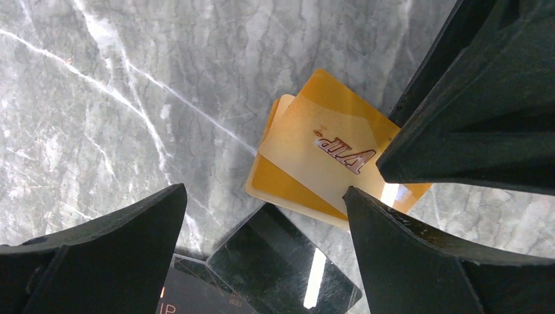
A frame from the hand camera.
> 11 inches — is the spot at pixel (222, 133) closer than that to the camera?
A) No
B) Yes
B) Yes
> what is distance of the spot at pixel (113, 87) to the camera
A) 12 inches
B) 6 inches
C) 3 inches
B) 6 inches
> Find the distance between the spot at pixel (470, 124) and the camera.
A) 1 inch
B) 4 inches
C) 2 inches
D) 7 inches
B) 4 inches
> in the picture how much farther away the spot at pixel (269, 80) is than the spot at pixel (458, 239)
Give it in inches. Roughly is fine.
3 inches
